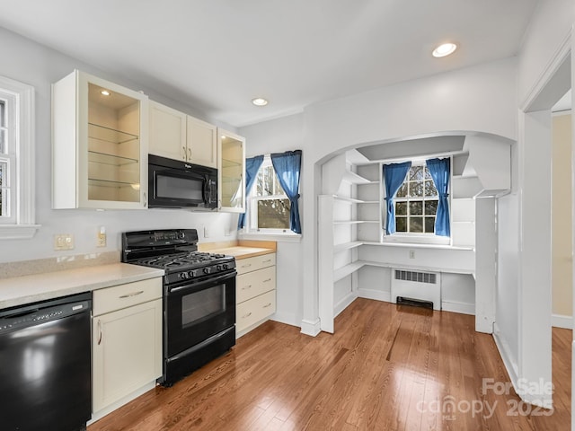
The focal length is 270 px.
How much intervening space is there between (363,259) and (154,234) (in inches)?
124

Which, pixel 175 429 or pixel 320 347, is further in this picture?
pixel 320 347

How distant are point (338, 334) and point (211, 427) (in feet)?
5.77

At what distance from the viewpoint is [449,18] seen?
70.2 inches

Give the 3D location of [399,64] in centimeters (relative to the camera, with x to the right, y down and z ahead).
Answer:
(95, -129, 232)

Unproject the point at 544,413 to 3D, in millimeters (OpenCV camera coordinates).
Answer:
(1782, 1377, 1899)

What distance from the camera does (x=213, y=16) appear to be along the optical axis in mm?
1777

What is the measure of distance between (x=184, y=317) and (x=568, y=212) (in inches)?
176

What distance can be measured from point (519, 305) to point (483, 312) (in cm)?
131

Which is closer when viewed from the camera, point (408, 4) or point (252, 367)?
point (408, 4)

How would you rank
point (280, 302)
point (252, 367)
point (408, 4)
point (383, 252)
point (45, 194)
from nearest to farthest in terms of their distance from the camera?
point (408, 4)
point (45, 194)
point (252, 367)
point (280, 302)
point (383, 252)

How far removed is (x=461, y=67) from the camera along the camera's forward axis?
2381mm

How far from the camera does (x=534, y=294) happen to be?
6.49 feet

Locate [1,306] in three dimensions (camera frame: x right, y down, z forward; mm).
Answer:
(-1440, 459, 1376)

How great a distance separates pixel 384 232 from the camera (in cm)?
438

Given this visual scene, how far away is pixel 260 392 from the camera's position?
83.7 inches

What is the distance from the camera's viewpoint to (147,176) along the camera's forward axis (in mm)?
2377

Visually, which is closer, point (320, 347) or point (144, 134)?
point (144, 134)

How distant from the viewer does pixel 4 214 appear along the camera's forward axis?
6.28 feet

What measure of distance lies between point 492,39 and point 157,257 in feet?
11.0

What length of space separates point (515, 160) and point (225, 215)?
310 centimetres

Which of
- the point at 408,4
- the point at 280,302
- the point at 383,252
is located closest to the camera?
the point at 408,4

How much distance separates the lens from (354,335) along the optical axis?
10.3ft
